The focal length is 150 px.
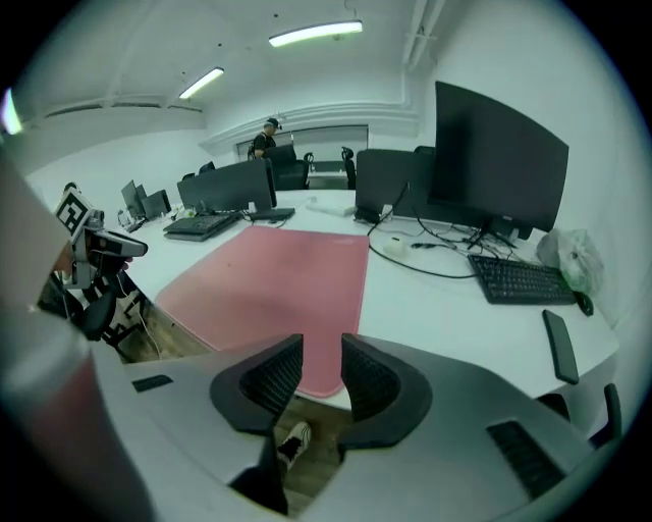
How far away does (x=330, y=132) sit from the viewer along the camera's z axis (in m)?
2.852

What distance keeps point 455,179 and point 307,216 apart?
1.743 feet

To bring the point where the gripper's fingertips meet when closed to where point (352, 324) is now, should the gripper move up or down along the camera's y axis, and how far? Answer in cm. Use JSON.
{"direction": "down", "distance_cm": 4.5}

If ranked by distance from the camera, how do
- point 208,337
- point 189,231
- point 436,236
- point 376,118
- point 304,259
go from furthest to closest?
point 376,118, point 189,231, point 436,236, point 304,259, point 208,337

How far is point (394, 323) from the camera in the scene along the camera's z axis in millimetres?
209

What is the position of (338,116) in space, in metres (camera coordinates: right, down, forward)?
(0.286, -2.831, 2.445)

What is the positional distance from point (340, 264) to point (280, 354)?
0.262 m

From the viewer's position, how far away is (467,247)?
0.370m

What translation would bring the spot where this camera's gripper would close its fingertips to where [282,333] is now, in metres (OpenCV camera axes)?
(-0.053, 0.056, 0.095)

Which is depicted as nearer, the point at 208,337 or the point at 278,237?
the point at 208,337

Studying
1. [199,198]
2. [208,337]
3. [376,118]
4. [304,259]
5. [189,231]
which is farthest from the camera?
[376,118]

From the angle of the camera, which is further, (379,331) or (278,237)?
(278,237)

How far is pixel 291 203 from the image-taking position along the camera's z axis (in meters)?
0.834

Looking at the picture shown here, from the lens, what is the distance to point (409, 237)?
1.407 feet

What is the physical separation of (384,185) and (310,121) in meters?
3.439

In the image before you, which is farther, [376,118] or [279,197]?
[376,118]

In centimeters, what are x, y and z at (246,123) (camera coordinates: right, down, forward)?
(-171.4, -291.6, 250.2)

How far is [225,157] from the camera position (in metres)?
3.438

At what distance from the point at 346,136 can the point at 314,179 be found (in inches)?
48.22

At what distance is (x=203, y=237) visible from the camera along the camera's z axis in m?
0.473

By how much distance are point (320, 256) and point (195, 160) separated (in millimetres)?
4968

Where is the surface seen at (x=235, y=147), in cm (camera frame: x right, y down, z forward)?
(-245.8, -305.0, 336.6)

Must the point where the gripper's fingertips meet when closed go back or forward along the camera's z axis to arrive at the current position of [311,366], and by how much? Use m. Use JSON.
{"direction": "forward", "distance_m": 0.056}

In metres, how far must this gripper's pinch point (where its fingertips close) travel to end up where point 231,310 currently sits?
0.204

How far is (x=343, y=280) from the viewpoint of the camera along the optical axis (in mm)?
288

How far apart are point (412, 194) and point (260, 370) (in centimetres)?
60.4

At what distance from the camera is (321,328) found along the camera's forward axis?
0.206m
